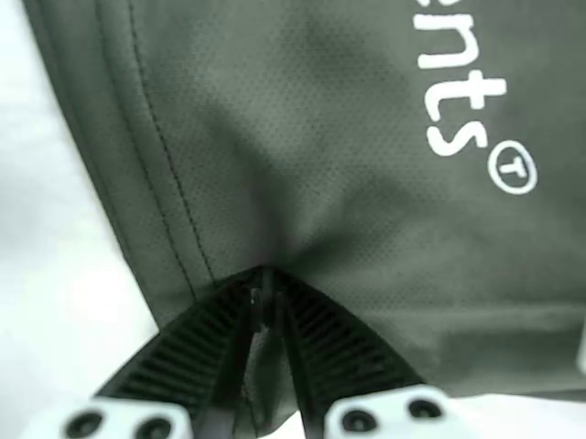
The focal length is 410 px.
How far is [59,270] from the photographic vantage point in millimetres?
118

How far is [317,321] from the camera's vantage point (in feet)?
0.328

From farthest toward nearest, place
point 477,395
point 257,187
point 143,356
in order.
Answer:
1. point 477,395
2. point 257,187
3. point 143,356

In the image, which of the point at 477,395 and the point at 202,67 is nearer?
the point at 202,67

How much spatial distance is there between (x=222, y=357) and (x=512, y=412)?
117 millimetres

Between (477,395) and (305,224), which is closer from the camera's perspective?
(305,224)

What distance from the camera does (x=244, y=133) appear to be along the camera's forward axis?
0.101 m

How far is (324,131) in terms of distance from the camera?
10.4 centimetres

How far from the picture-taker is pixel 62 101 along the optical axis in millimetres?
98

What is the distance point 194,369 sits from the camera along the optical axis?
8.6 centimetres

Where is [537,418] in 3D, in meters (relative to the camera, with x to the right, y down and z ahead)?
(0.089, 0.072, 0.150)

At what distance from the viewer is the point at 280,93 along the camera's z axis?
99 mm

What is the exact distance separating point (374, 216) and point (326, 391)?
0.050 meters

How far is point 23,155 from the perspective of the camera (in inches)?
4.07

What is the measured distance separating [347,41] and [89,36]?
5.8 centimetres

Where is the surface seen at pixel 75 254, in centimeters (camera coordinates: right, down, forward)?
(-6.0, 1.0, 11.6)

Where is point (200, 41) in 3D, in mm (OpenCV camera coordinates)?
(-21, -40, 94)

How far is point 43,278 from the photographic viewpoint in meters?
0.119

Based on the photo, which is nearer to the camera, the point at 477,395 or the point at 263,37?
the point at 263,37

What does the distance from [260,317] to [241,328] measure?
0.53 inches

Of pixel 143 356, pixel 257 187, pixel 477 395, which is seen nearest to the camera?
pixel 143 356

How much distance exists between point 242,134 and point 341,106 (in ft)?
0.083

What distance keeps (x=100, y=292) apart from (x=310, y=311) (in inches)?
2.50
